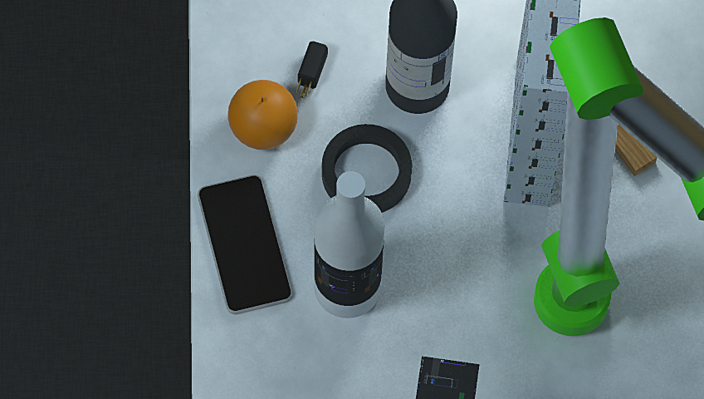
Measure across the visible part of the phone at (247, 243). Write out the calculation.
Physical size ≈ 7.8 cm
Edge pixels: (212, 253), (277, 236)
Size in the image = √((277 - 212)² + (253 - 236)²) = 67 px
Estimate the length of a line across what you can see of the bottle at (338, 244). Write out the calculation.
Physical size ≈ 7.4 cm
Edge pixels: (315, 244), (383, 245)
Size in the image = √((383 - 315)² + (245 - 244)²) = 68 px
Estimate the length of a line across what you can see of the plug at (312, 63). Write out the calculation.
Physical size ≈ 6.6 cm
Edge pixels: (301, 96), (320, 43)
Size in the image = √((320 - 301)² + (96 - 43)²) = 56 px
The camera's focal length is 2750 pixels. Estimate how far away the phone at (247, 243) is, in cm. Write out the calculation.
Distance from the camera = focal length × physical size / size in the image = 2750 × 7.8 / 67 = 320.1 cm
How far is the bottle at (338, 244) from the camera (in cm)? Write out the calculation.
Distance from the camera = focal length × physical size / size in the image = 2750 × 7.4 / 68 = 299.3 cm
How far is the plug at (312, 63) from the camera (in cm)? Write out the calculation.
Distance from the camera = focal length × physical size / size in the image = 2750 × 6.6 / 56 = 324.1 cm
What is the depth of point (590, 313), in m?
3.099
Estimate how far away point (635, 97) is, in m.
2.538
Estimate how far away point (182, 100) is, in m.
4.193
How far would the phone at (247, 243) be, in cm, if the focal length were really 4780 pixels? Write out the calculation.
Distance from the camera = focal length × physical size / size in the image = 4780 × 7.8 / 67 = 556.5 cm
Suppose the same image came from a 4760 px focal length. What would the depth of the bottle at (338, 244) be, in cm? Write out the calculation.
Distance from the camera = focal length × physical size / size in the image = 4760 × 7.4 / 68 = 518.0 cm
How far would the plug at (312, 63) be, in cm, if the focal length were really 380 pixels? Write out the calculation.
Distance from the camera = focal length × physical size / size in the image = 380 × 6.6 / 56 = 44.8 cm
